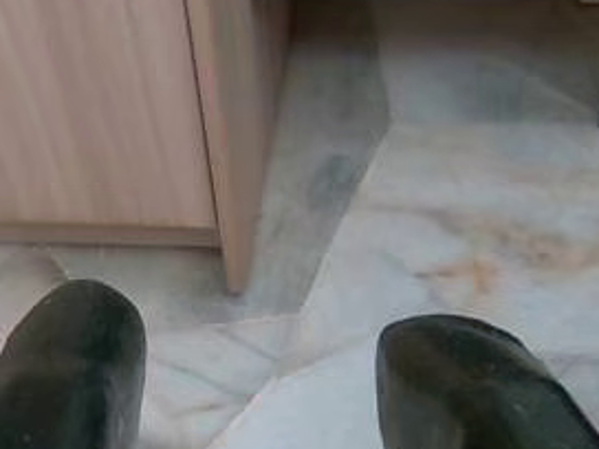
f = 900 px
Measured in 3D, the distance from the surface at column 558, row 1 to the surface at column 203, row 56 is 0.663 m.
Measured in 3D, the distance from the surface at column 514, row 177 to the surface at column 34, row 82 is 0.500 m.
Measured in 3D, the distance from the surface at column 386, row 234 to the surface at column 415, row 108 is 0.196 m.
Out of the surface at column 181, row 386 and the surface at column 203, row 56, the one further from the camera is the surface at column 181, row 386.
